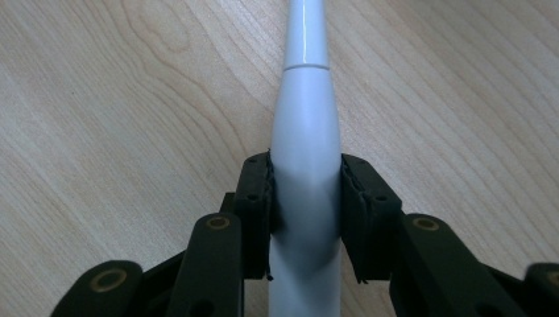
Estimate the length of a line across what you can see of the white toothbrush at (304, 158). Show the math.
Physical size: about 2.1 cm
Edges: (270, 158), (340, 158)
Size in pixels = 340 - 270 = 70 px
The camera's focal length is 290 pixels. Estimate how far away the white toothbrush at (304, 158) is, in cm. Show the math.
Distance from the camera = focal length * physical size / size in pixels = 290 * 2.1 / 70 = 8.7 cm
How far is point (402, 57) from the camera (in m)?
0.109
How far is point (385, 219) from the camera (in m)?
0.070
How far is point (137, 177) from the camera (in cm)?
11.2
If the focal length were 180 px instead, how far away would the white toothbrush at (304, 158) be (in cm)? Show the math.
Distance from the camera = focal length * physical size / size in pixels = 180 * 2.1 / 70 = 5.4 cm
